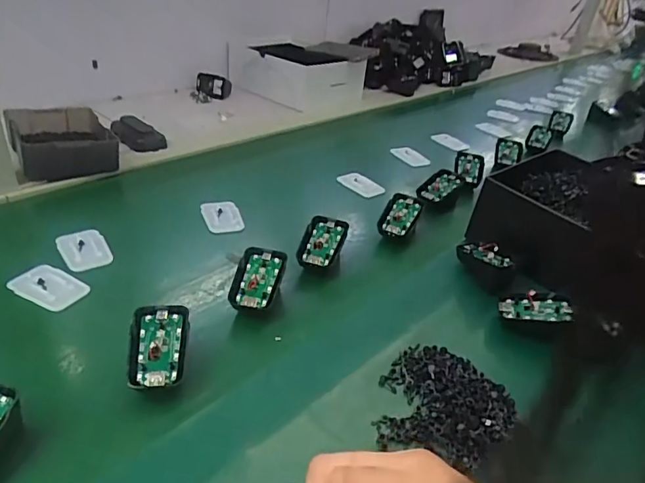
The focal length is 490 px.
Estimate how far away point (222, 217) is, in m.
0.604
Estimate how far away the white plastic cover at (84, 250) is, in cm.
52.0
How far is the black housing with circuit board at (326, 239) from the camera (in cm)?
54.0
